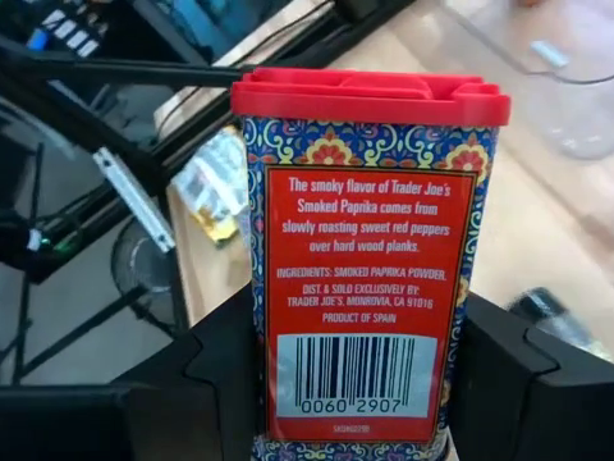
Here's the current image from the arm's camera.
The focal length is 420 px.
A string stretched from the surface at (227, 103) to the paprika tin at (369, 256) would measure 57 cm.
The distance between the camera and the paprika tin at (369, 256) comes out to 7 cm.
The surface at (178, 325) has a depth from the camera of 48 cm.
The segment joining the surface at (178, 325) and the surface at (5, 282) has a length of 264 cm.
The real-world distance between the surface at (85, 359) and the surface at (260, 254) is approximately 209 cm.
